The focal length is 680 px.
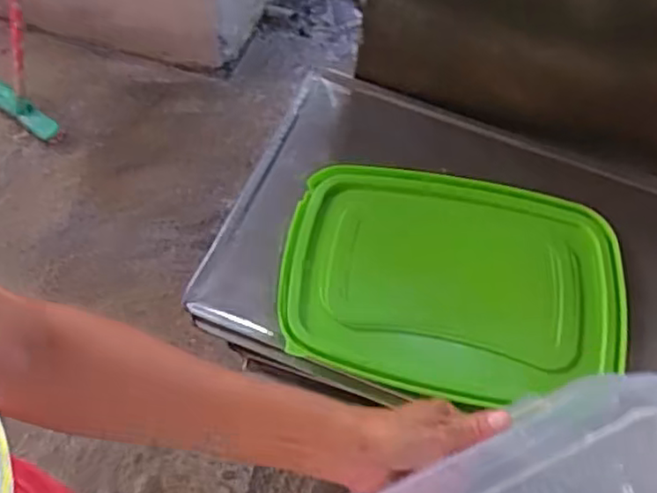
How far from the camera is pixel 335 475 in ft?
1.44

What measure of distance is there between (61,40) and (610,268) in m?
1.49

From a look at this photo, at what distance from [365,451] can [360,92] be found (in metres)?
0.44

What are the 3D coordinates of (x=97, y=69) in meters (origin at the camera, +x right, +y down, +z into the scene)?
(-0.570, -0.437, 1.671)

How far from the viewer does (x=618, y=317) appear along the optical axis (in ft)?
2.20

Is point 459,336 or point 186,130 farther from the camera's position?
point 186,130

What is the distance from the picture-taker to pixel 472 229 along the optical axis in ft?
2.26

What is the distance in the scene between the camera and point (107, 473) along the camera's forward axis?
4.063 feet

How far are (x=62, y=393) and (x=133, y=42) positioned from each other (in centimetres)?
140.2

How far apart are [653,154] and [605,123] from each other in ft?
0.23

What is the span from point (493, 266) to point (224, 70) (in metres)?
1.15

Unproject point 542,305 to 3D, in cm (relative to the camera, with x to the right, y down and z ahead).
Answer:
(20.5, 5.6, 65.1)

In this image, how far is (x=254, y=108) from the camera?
1679 millimetres

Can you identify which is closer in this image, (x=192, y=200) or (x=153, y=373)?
(x=153, y=373)

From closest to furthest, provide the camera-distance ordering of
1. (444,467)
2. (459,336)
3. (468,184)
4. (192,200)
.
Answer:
(444,467) → (459,336) → (468,184) → (192,200)

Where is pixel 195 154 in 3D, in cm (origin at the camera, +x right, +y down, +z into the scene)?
(-31.0, -21.4, 157.6)

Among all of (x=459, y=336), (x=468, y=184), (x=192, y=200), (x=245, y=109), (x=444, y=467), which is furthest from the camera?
(x=245, y=109)

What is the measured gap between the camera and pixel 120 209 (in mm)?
1495

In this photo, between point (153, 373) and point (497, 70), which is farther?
point (497, 70)

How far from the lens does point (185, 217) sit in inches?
58.32

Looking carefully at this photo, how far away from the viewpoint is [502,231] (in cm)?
68.7

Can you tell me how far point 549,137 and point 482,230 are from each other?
157 mm

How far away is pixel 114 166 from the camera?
5.032 ft
